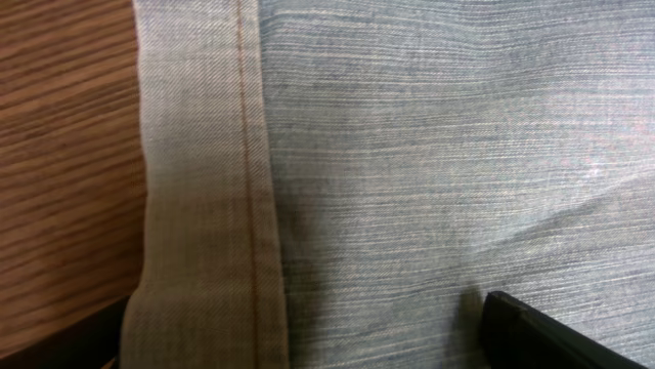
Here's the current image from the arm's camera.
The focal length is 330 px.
Prompt: Calculate the distance from pixel (320, 300) to pixel (563, 193). [cm] Roughly is fine. Don't use digits.
Response: ten centimetres

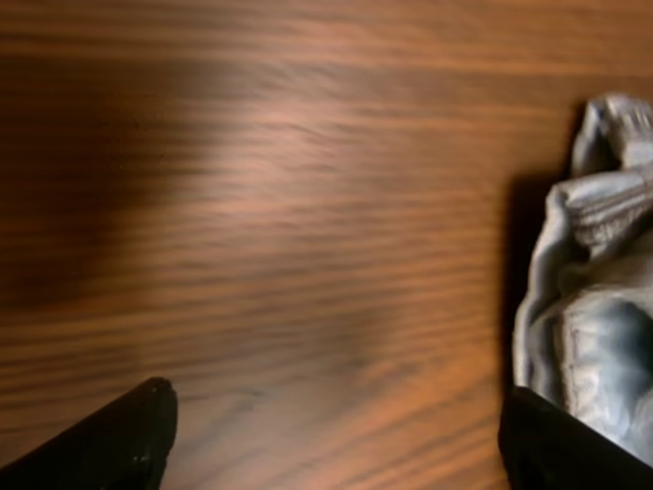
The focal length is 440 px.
Prompt: Calculate the distance from pixel (257, 185) to pixel (525, 66). [cm] Roughly is fine. Don't use digits.
Response: nine centimetres

